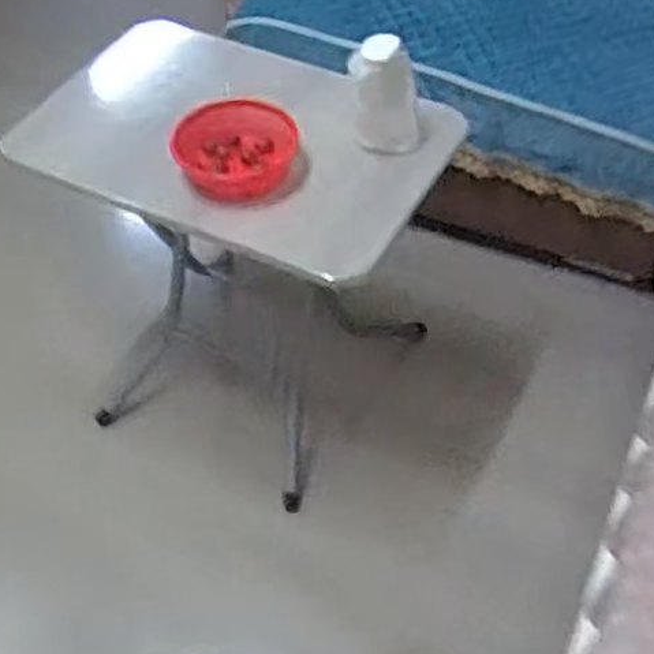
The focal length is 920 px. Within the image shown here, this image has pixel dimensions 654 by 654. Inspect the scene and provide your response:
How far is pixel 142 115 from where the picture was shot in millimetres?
1372

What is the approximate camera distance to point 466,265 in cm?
194.2

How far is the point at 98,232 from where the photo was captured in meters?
1.64

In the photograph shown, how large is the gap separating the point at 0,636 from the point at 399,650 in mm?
680

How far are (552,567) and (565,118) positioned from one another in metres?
0.76

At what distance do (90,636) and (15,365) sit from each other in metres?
0.52

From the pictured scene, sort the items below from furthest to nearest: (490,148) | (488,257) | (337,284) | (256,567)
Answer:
(488,257), (490,148), (256,567), (337,284)

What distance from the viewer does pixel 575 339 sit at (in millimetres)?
1898

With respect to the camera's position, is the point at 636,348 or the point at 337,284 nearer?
the point at 337,284

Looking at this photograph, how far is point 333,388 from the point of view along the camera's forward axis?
160.6cm

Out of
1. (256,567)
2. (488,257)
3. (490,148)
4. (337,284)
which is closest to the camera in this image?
(337,284)

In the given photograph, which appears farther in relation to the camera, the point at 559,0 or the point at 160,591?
the point at 559,0

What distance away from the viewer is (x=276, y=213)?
1.27 m

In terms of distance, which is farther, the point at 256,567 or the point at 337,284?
the point at 256,567

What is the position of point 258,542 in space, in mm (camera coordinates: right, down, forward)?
(-115, 367, 1538)

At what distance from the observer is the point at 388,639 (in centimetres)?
144.3

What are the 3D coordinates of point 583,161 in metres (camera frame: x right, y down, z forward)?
(0.455, -0.288, 1.646)

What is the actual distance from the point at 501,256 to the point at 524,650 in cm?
84.4

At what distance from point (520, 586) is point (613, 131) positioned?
779mm

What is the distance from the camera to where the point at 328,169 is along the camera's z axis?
129.4 cm

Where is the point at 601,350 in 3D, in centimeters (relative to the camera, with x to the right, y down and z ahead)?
(56.2, 5.0, 187.3)

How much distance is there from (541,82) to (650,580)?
100.2cm

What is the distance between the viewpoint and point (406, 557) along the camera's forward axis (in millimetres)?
1503
